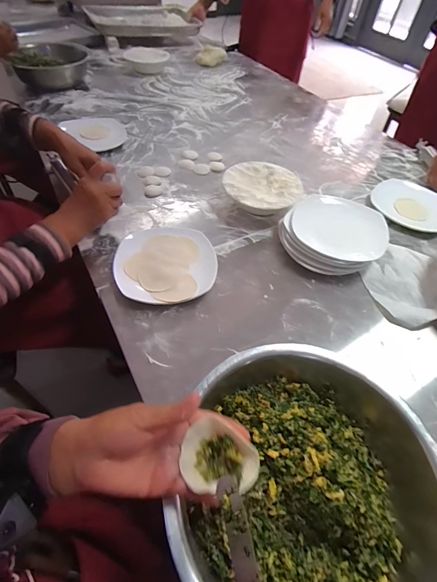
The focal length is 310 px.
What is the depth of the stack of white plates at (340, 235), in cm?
61.1
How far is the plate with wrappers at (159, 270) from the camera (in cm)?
57.8
